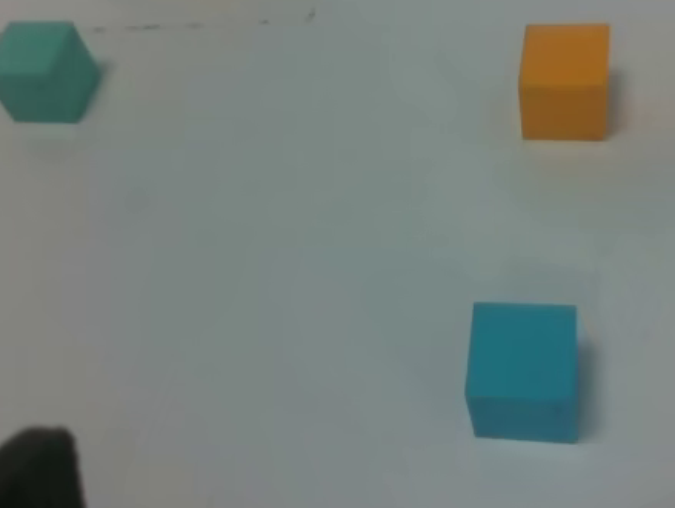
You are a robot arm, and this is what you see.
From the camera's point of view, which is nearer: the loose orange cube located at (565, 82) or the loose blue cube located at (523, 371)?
The loose blue cube.
